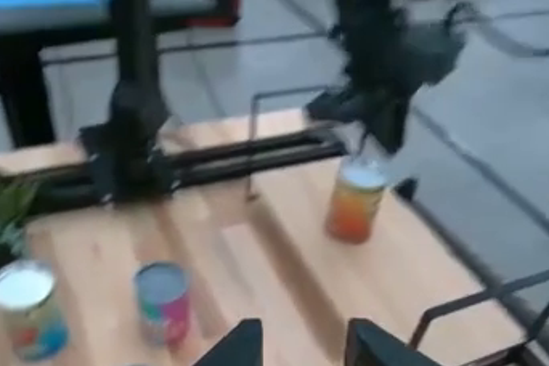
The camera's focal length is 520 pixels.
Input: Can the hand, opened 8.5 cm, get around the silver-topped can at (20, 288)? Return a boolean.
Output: true
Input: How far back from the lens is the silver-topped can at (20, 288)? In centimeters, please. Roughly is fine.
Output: 55
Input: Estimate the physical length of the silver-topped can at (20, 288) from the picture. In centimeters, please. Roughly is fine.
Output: 11
